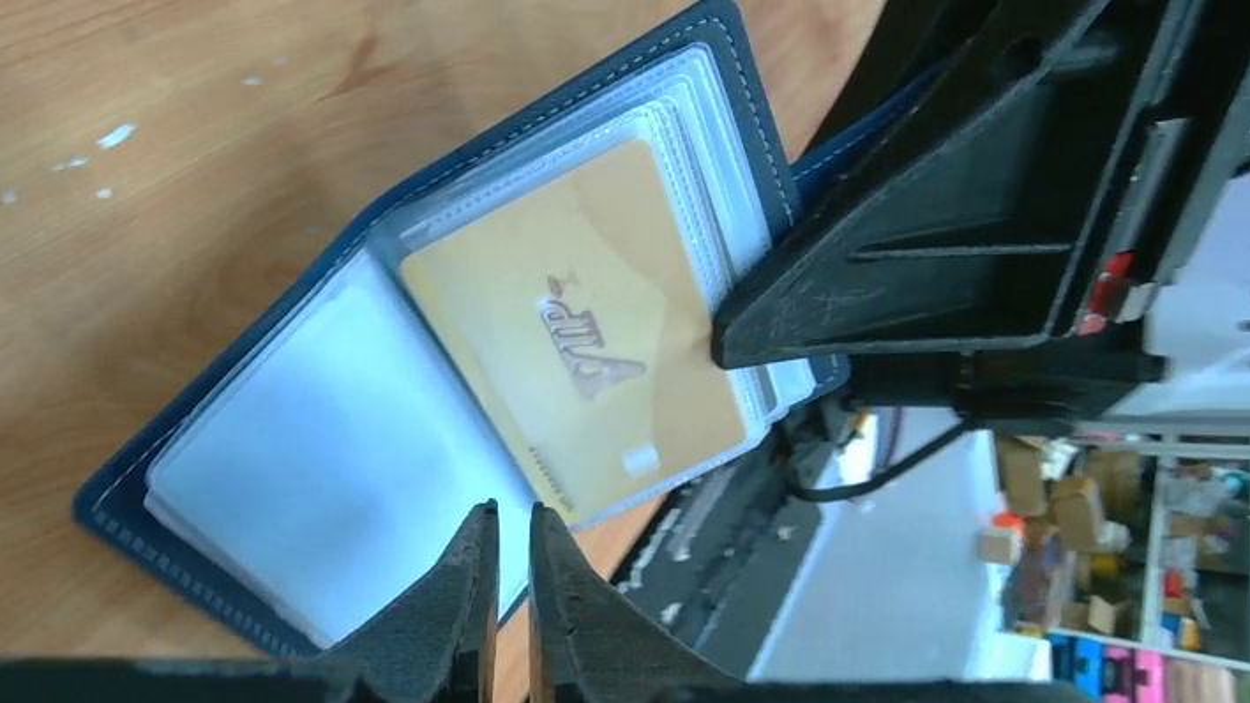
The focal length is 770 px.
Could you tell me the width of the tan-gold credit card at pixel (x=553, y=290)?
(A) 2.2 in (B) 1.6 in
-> A
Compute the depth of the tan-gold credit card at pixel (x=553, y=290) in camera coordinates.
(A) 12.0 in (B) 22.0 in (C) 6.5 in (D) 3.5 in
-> C
